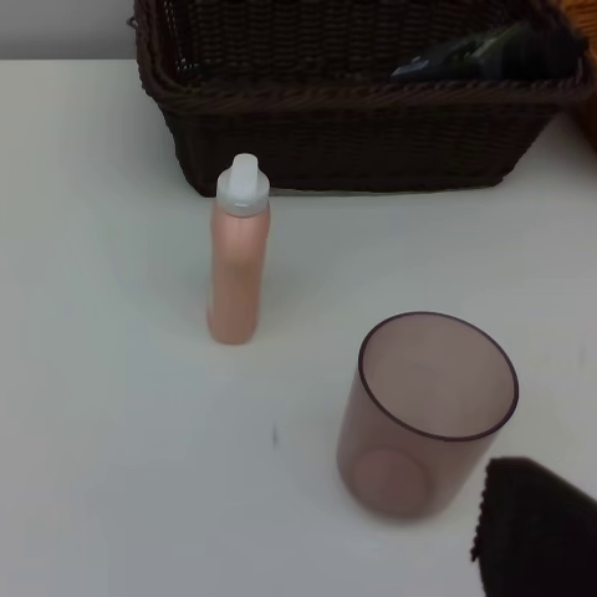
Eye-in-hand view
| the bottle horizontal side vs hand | Right. |
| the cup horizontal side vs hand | Right. |
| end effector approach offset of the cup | 24.3 centimetres. |
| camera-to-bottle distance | 41.3 centimetres. |
